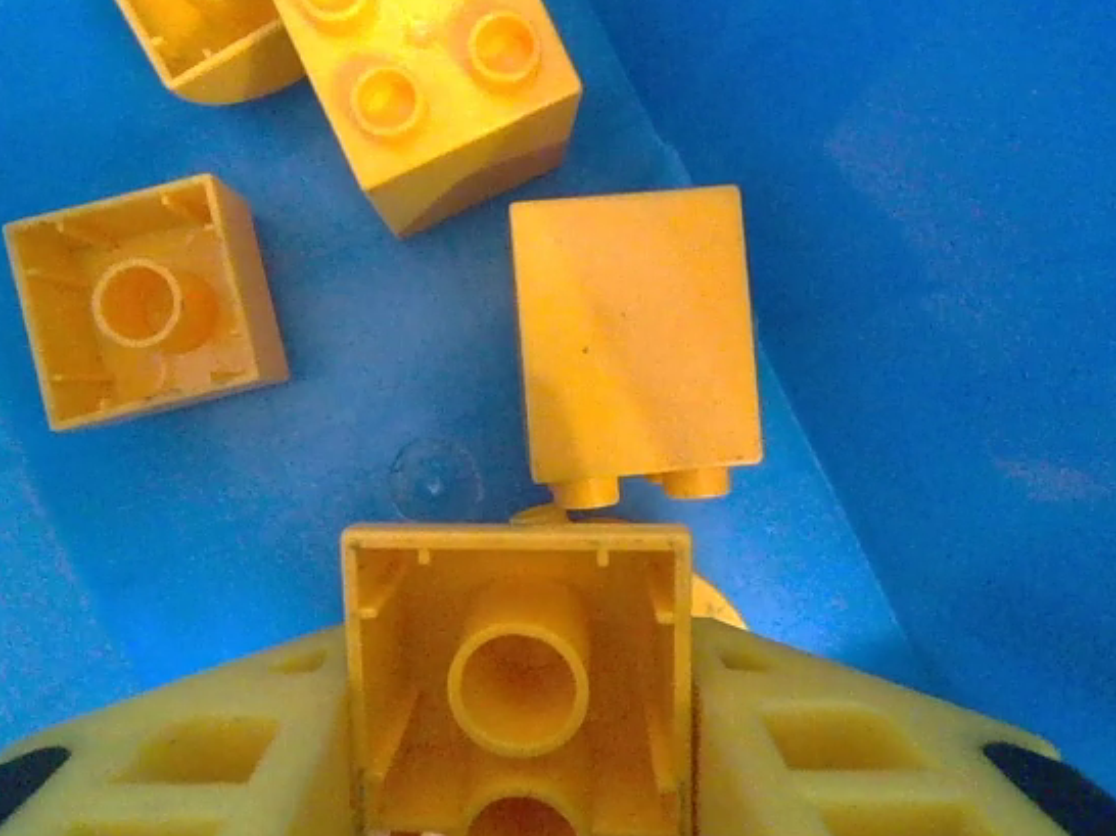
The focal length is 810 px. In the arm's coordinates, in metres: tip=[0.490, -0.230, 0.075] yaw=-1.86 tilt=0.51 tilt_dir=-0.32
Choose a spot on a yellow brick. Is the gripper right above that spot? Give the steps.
Yellow brick: at (518, 681)
Spot straight below the gripper: (517, 666)
Gap right in the picture ≈ 0.000 m
Gap up in the picture ≈ 0.002 m
Picture right, in the arm's axes = (cos(yaw), sin(yaw)) = (cos(-1.86), sin(-1.86)) = (-0.285, -0.958)
Picture up, in the arm's axes = (-sin(yaw), cos(yaw)) = (0.958, -0.285)
Move = gap right * picture right + gap up * picture up = 0.000 * (-0.285, -0.958) + 0.002 * (0.958, -0.285) = (0.002, -0.001) m
Goal = tip + move = (0.490, -0.230) + (0.002, -0.001) = (0.492, -0.231) m
Distance to move = sqrt(0.002^2 + (-0.001)^2) = 0.002 m
Lined up (within 0.02 m)? 0.002 < 0.02, so yes
